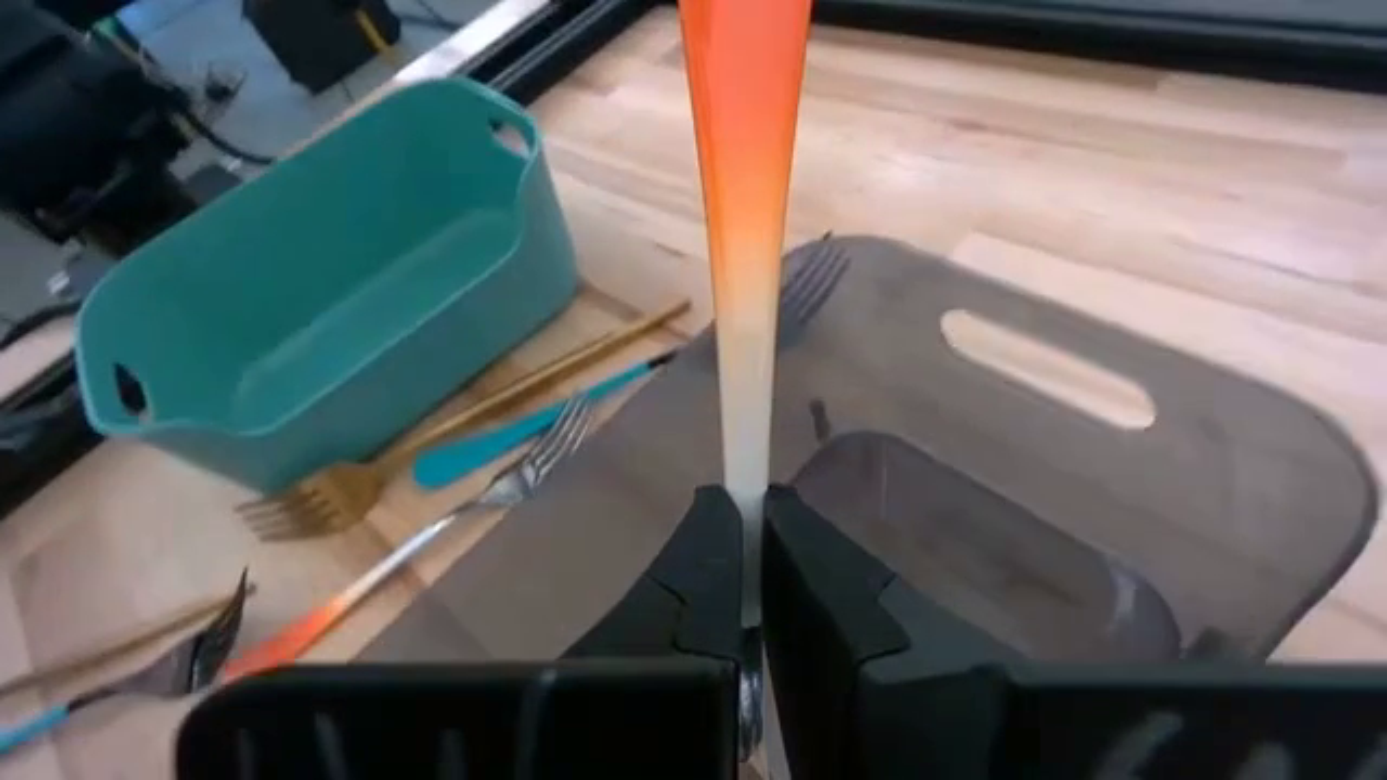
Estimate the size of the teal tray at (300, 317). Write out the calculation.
Physical size ~ 18.5 cm
Opposite edges: (113, 437), (548, 172)
Size in the image = sqrt((548 - 113)**2 + (437 - 172)**2) = 509 px
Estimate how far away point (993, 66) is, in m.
0.374
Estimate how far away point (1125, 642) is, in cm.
19.2
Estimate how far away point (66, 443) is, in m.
0.374
